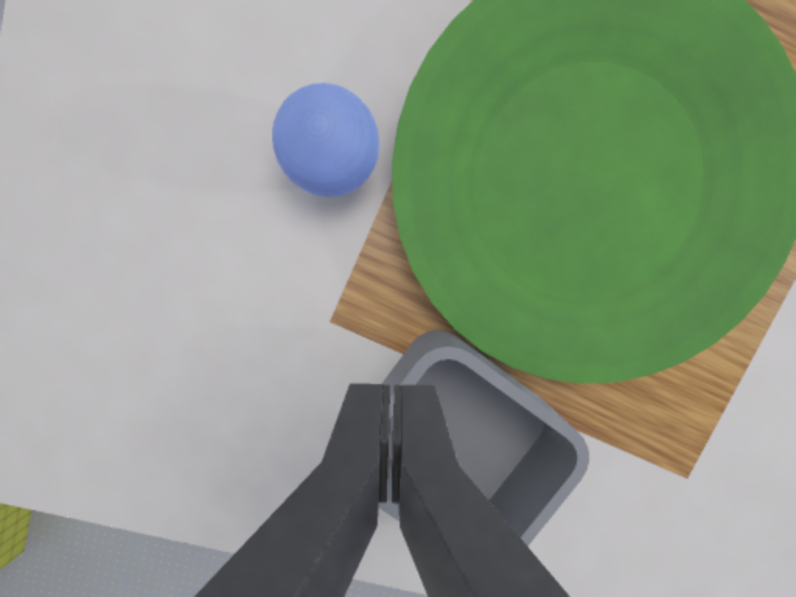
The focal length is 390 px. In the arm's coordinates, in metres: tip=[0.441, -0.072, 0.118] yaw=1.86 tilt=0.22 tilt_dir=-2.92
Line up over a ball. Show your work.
Ball: pixel (325, 140)
Where the gripper would land: (390, 326)
Gap right in the picture ≈ -0.033 m
Gap up in the picture ≈ 0.097 m
Picture right, in the arm's axes = (cos(yaw), sin(yaw)) = (cos(1.86), sin(1.86)) = (-0.285, 0.958)
Picture up, in the arm's axes = (-sin(yaw), cos(yaw)) = (-0.958, -0.285)
Move = gap right × picture right + gap up × picture up = -0.033 × (-0.285, 0.958) + 0.097 × (-0.958, -0.285) = (-0.084, -0.059) m
New position = tip + move = (0.441, -0.072) + (-0.084, -0.059) = (0.357, -0.131) m
Distance to move = √((-0.084)² + (-0.059)²) = 0.103 m
Lined up before the move (within 0.02 m)? 0.103 ≥ 0.02, so no
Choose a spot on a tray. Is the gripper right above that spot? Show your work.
Tray: pixel (495, 432)
Where the gripper would land: (390, 326)
Gap right in the picture ≈ 0.070 m
Gap up in the picture ≈ -0.069 m
Picture right, in the arm's axes = (cos(yaw), sin(yaw)) = (cos(1.86), sin(1.86)) = (-0.285, 0.958)
Picture up, in the arm's axes = (-sin(yaw), cos(yaw)) = (-0.958, -0.285)
Move = gap right × picture right + gap up × picture up = 0.070 × (-0.285, 0.958) + (-0.069) × (-0.958, -0.285) = (0.046, 0.087) m
New position = tip + move = (0.441, -0.072) + (0.046, 0.087) = (0.487, 0.015) m
Distance to move = √(0.046² + 0.087²) = 0.098 m
Lined up (within 0.02 m)? 0.098 ≥ 0.02, so no
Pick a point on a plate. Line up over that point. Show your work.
Plate: pixel (597, 179)
Where the gripper would land: (390, 326)
Gap right in the picture ≈ 0.125 m
Gap up in the picture ≈ 0.094 m
Picture right, in the arm's axes = (cos(yaw), sin(yaw)) = (cos(1.86), sin(1.86)) = (-0.285, 0.958)
Picture up, in the arm's axes = (-sin(yaw), cos(yaw)) = (-0.958, -0.285)
Move = gap right × picture right + gap up × picture up = 0.125 × (-0.285, 0.958) + 0.094 × (-0.958, -0.285) = (-0.126, 0.093) m
New position = tip + move = (0.441, -0.072) + (-0.126, 0.093) = (0.315, 0.021) m
Distance to move = √((-0.126)² + 0.093²) = 0.157 m
Lined up before the move (within 0.02 m)? 0.157 ≥ 0.02, so no
